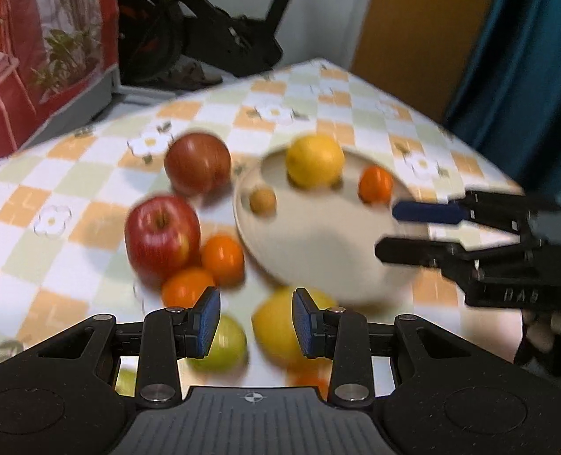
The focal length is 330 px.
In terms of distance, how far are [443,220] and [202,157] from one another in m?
0.210

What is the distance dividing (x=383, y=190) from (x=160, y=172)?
238 millimetres

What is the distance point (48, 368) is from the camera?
0.057 meters

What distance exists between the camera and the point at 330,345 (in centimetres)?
11.0

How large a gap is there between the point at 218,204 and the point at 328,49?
4.230ft

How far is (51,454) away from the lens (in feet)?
0.111

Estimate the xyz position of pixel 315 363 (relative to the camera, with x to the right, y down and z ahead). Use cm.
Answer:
(2.8, 10.3, 23.5)

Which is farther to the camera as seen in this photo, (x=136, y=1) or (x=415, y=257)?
(x=136, y=1)

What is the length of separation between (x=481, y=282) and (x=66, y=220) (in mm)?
342

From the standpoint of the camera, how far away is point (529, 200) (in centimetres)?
20.0

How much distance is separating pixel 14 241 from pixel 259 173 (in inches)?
10.41

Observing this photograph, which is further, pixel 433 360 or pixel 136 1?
pixel 136 1

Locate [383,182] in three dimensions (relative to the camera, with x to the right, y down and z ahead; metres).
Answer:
(0.107, -0.046, 0.329)

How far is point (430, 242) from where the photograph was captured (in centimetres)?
18.4

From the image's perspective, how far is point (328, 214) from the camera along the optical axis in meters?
0.333

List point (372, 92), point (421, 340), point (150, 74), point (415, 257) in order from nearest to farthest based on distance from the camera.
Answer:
point (421, 340)
point (415, 257)
point (372, 92)
point (150, 74)

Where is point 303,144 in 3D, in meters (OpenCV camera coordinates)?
(0.023, -0.081, 0.317)

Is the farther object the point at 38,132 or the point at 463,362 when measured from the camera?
the point at 38,132

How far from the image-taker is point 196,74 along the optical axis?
1.340 metres

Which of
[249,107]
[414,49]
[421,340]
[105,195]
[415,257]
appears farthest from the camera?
[414,49]

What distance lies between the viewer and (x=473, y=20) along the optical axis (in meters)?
0.631

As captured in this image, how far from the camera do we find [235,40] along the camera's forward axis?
101.9 centimetres

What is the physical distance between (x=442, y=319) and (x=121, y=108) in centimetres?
134.5
